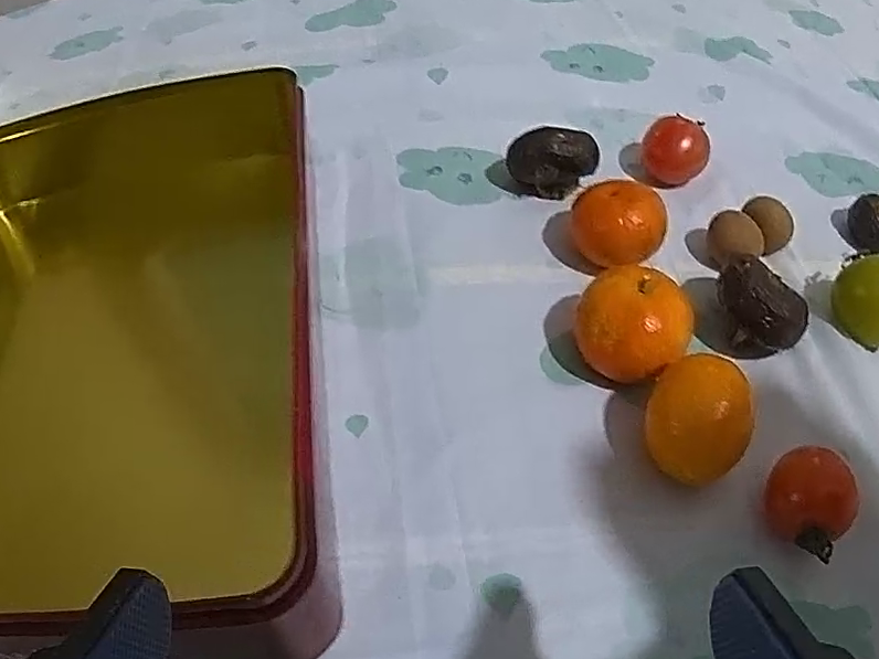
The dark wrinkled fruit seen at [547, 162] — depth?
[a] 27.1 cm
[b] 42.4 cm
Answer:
[a] 27.1 cm
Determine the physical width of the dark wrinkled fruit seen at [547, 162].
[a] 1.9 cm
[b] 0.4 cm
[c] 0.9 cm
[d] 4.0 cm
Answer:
[d] 4.0 cm
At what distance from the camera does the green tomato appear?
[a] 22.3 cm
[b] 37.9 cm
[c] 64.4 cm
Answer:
[a] 22.3 cm
